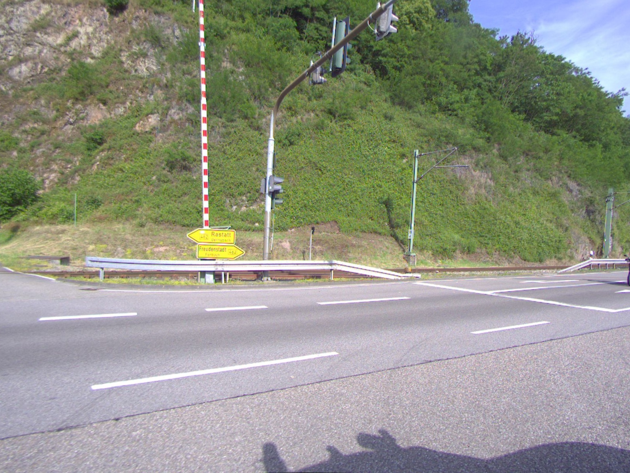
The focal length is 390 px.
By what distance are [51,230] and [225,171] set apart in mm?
11988

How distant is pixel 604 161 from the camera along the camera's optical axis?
5574 centimetres

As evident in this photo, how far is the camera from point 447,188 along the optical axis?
37.1 metres

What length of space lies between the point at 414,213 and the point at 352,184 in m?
5.62

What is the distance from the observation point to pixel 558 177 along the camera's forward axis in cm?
4683

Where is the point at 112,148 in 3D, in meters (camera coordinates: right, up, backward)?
(-16.25, 6.78, -30.87)

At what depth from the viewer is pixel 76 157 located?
1235 inches

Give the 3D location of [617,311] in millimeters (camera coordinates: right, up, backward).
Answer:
(7257, -1736, -9409)

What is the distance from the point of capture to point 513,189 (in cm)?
4147

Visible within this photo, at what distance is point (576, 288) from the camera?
14.1m

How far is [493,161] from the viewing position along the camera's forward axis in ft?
142

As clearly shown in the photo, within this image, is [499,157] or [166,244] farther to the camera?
[499,157]

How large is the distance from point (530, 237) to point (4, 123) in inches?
1926

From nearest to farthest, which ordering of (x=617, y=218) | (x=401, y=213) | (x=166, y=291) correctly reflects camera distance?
1. (x=166, y=291)
2. (x=401, y=213)
3. (x=617, y=218)

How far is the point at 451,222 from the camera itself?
1326 inches

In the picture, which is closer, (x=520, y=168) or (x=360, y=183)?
(x=360, y=183)

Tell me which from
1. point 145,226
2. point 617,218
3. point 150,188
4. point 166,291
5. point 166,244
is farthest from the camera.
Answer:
point 617,218

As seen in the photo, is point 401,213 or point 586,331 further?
point 401,213

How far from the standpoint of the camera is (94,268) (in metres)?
14.7

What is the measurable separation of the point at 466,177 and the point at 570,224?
14083 mm

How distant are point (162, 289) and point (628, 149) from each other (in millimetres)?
88942

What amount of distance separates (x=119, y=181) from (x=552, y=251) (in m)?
38.6

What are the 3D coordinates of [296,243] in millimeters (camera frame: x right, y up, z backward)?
(-1229, -458, -25124)
